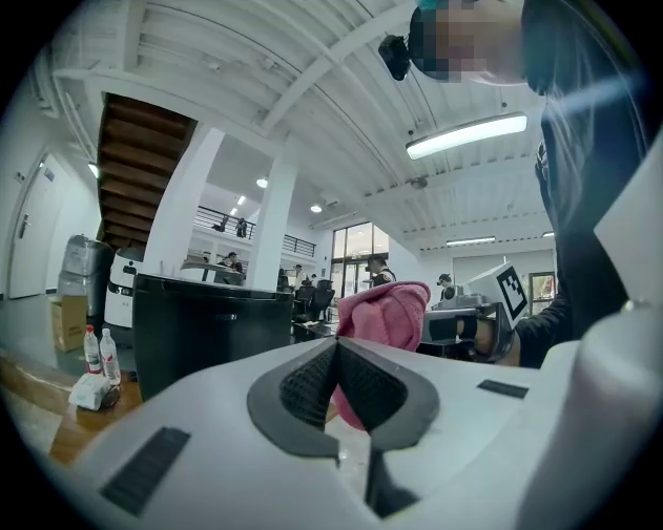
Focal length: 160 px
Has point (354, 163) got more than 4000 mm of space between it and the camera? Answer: Nope.
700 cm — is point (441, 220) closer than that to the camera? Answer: Yep.
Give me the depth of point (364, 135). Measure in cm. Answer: Approx. 146.8 cm.
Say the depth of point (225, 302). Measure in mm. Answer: Approx. 344 mm.
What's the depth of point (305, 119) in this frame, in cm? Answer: Approx. 131.4 cm.
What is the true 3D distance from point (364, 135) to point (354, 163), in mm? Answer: Approx. 466 mm.
